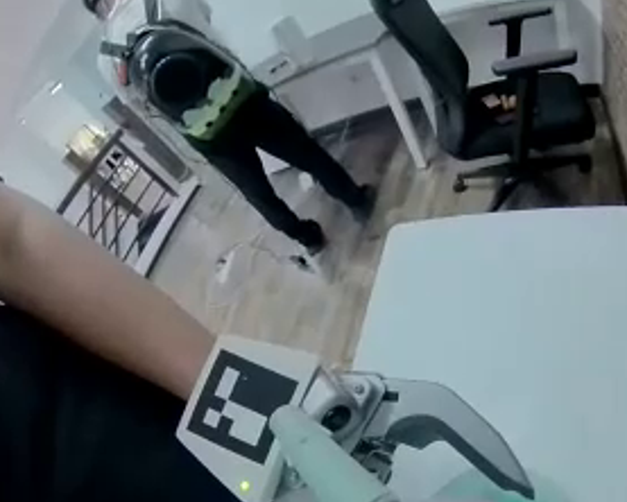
the point at (189, 182) camera distance: 4.45 m
camera-to-point at (370, 179) distance: 2.30 m
the point at (598, 168)/the point at (390, 342) farther from lens: The point at (598, 168)
the point at (458, 227) → the point at (370, 179) length: 1.82 m
distance from camera to the point at (458, 227): 0.53 m
